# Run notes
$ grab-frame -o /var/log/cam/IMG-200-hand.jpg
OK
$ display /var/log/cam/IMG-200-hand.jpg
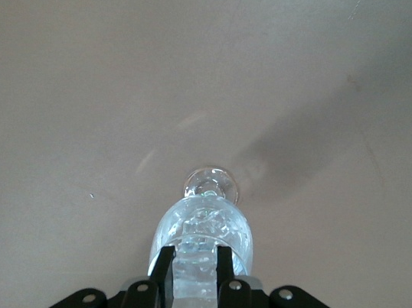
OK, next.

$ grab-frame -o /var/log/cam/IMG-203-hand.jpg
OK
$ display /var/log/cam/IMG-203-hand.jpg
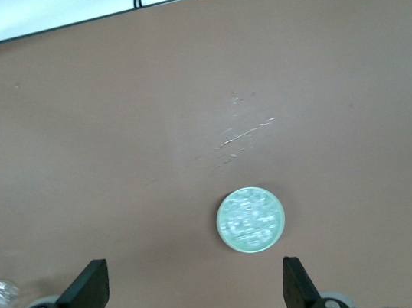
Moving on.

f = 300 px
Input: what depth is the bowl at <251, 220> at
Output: approx. 61.9 centimetres
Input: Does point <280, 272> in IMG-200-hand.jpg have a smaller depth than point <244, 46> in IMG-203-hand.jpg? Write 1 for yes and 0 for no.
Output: 1
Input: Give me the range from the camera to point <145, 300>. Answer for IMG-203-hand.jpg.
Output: approx. 65.2 centimetres
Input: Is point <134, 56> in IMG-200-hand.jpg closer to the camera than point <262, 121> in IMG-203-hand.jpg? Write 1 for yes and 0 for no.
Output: 1
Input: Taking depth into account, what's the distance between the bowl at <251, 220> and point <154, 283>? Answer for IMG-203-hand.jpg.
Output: approx. 25.6 centimetres
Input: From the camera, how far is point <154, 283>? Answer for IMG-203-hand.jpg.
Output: approx. 65.2 centimetres
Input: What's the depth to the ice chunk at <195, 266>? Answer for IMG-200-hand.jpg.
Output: approx. 15.8 centimetres
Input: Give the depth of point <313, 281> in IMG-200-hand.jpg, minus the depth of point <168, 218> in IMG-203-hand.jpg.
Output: -26.6 centimetres
